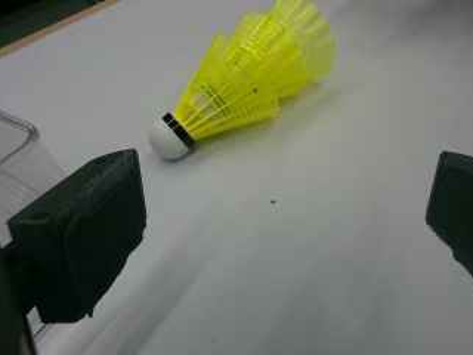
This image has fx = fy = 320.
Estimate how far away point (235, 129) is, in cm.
22.9
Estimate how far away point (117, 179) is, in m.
0.082
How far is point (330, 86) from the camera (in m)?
0.253
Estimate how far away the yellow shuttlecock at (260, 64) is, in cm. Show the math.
Real span ≈ 14.6 cm
Edges: (151, 141), (325, 19)
Span in pixels = sqrt((325 - 151)^2 + (141 - 19)^2) = 213 px
Distance from the camera = focal length * real span / span in pixels = 320 * 14.6 / 213 = 21.9 cm
